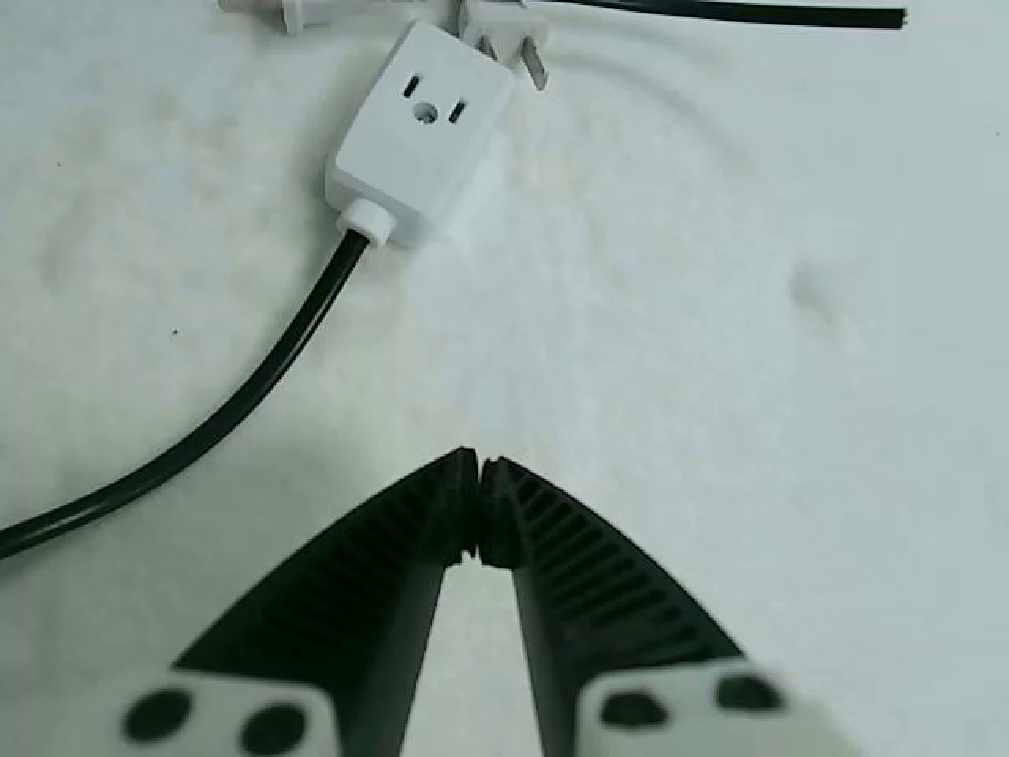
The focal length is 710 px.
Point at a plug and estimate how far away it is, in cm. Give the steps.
Position in the image: (421, 126)
Endpoints: (359, 110), (468, 173)
Size in pixels = √((468 − 359)² + (173 − 110)²) = 126 px
Real size ≈ 2.8 cm
Depth = focal length × real size / size in pixels = 710 × 2.8 / 126 = 15.8 cm
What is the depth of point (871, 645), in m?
0.181
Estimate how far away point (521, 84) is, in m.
0.198
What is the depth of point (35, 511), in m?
0.138
